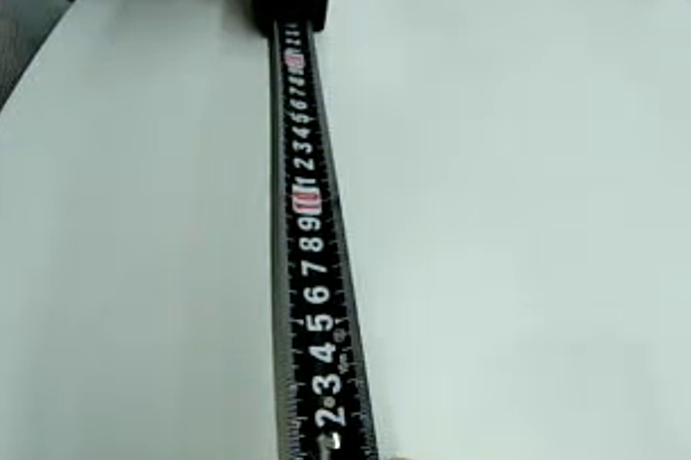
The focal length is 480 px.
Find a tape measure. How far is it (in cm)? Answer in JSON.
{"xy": [329, 447], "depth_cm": 11.8}
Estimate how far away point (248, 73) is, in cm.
23.9
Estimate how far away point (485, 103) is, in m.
0.224
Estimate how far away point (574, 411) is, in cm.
13.6
